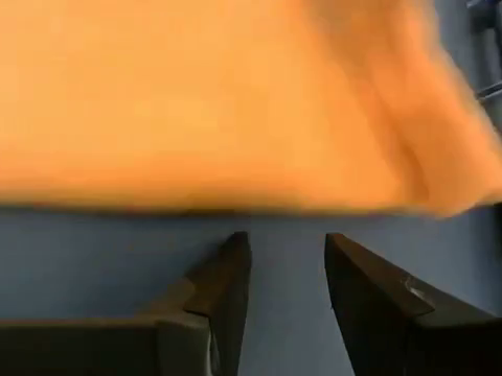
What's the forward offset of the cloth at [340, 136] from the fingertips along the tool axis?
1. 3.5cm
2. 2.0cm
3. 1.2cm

1

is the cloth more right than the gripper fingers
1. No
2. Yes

2

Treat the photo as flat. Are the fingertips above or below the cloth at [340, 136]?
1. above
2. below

2

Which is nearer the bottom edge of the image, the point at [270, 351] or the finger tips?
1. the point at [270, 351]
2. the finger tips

1

